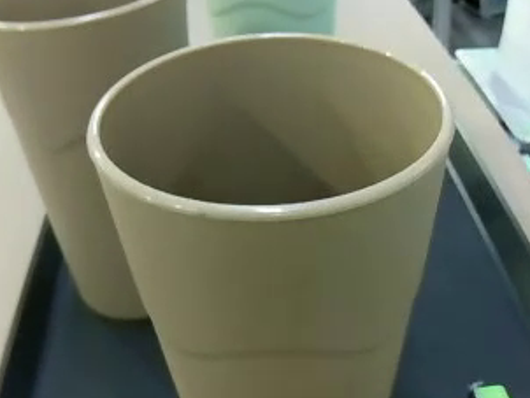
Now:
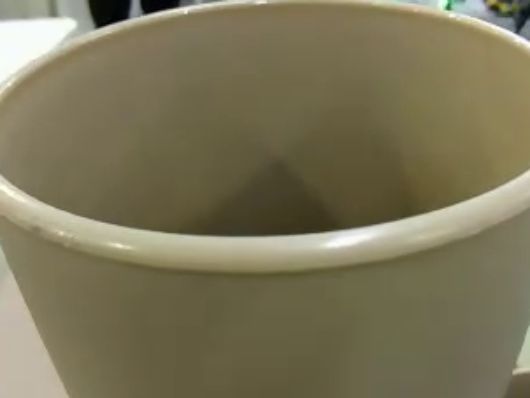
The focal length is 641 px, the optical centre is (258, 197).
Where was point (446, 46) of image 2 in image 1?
moved
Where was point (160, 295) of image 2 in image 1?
on the gripper
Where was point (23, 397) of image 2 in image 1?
out of view
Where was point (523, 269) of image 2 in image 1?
on the gripper
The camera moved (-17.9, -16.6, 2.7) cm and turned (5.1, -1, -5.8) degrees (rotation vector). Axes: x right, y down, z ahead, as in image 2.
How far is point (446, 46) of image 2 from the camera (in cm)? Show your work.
In image 1: it moved, so can't triangulate
Depth ~ 10.2 cm
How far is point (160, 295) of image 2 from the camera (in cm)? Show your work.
In image 1: it moves with the camera, so can't triangulate
Depth ~ 5.6 cm
